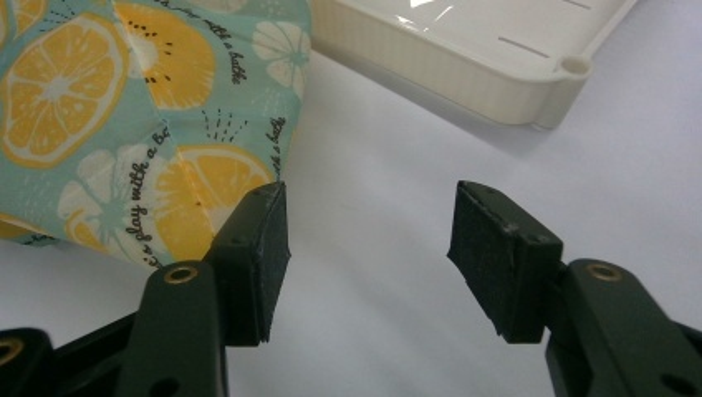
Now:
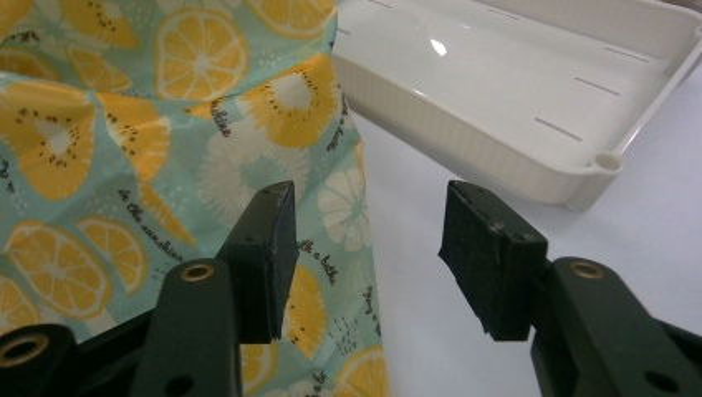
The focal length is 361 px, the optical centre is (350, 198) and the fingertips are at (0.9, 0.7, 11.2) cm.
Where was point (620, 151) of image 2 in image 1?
[588, 54]
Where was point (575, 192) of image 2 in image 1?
[541, 107]
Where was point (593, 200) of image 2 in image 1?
[562, 115]
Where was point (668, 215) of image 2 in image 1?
[641, 128]
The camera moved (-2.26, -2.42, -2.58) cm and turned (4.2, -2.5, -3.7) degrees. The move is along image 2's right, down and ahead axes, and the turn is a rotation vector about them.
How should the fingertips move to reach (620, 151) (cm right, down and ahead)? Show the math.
In image 1: (588, 54)
Lens distortion: small
Without the rotation = (588, 54) rotated by (-4.2, 2.5, 3.7) degrees = (613, 96)
Parallax in y = 96 - 151 = -55 px
Pixels from centre = 96 - 198 = -102 px
Depth = (focal length * move down - pixels from centre * move ahead) / parallax = (361 * (-2.42) - (-102) * (-2.58)) / (-55) = (-873.62 - 263.16) / (-55) = -1136.78 / (-55) = 20.7 cm
Right of the camera = (x - centre x) * depth / focal length = (620 - 350) * 20.7 / 361 = 15.5 cm
Down from the camera = (y - centre y) * depth / focal length = (151 - 198) * 20.7 / 361 = -2.7 cm
From the fingertips = (right, down, depth) - fingertips = (15.5, -2.7, 20.7) - (0.9, 0.7, 11.2) = (14.6, -3.4, 9.5) cm
Between the fingers? no
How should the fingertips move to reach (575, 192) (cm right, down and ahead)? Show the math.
In image 1: (541, 107)
Lens distortion: small
Without the rotation = (541, 107) rotated by (-4.2, 2.5, 3.7) degrees = (563, 146)
Parallax in y = 146 - 192 = -46 px
Pixels from centre = 146 - 198 = -52 px
Depth = (focal length * move down - pixels from centre * move ahead) / parallax = (361 * (-2.42) - (-52) * (-2.58)) / (-46) = (-873.62 - 134.16) / (-46) = -1007.78 / (-46) = 21.9 cm
Right of the camera = (x - centre x) * depth / focal length = (575 - 350) * 21.9 / 361 = 13.6 cm
Down from the camera = (y - centre y) * depth / focal length = (192 - 198) * 21.9 / 361 = -0.4 cm
From the fingertips = (right, down, depth) - fingertips = (13.6, -0.4, 21.9) - (0.9, 0.7, 11.2) = (12.7, -1.1, 10.7) cm
Between the fingers? no
